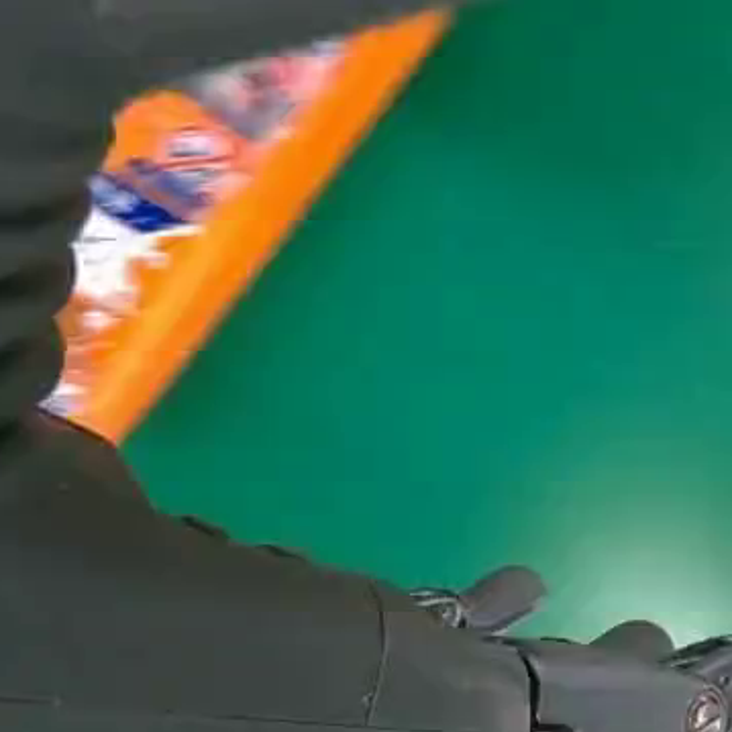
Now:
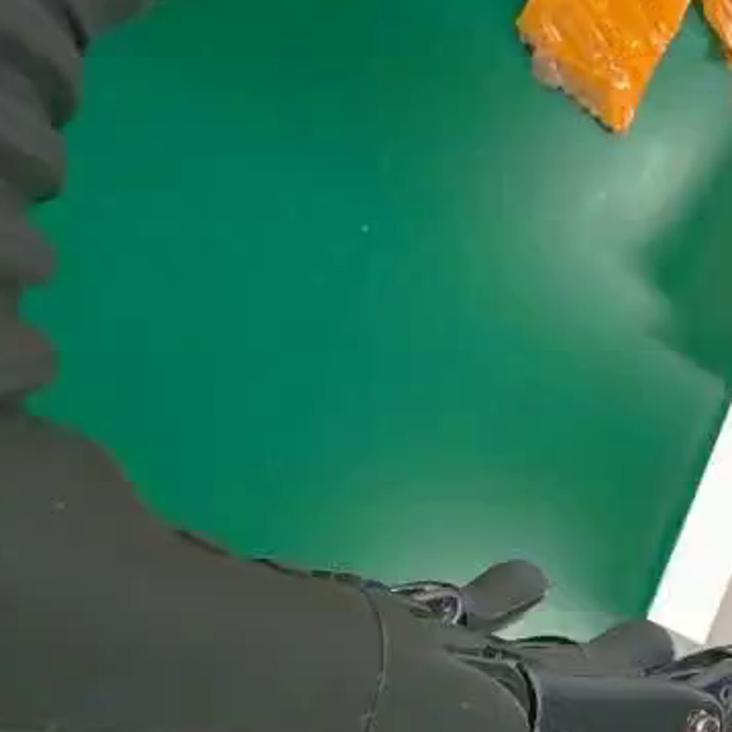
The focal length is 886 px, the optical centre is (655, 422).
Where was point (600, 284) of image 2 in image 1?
out of view
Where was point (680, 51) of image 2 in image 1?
out of view
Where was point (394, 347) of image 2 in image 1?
[653, 372]
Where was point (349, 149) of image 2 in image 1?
[670, 150]
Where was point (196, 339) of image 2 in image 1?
[446, 317]
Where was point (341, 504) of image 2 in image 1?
[546, 519]
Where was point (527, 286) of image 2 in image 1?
out of view
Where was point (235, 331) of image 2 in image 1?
[488, 317]
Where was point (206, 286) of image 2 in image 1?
[472, 264]
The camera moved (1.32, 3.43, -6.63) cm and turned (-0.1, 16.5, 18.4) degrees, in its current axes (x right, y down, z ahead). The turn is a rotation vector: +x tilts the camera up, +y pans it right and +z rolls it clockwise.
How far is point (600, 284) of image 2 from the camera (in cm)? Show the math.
Match in image 1: out of view, so can't triangulate
Depth ≈ 59.5 cm
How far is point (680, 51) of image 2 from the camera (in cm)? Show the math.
Match in image 1: out of view, so can't triangulate
Depth ≈ 59.1 cm
